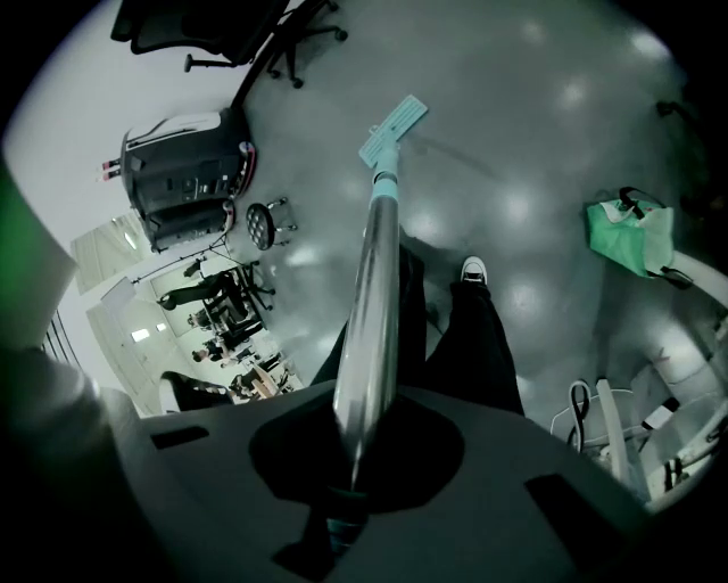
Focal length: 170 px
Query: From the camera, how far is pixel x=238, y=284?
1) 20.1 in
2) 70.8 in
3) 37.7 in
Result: 2)
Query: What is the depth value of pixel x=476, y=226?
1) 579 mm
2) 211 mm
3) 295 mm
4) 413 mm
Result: 1)
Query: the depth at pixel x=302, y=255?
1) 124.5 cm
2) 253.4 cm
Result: 1)
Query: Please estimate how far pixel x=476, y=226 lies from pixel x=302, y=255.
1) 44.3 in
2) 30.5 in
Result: 1)
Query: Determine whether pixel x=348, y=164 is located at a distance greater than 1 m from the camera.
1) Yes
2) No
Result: 2)
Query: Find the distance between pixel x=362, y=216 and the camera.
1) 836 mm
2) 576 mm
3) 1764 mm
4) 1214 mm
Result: 1)
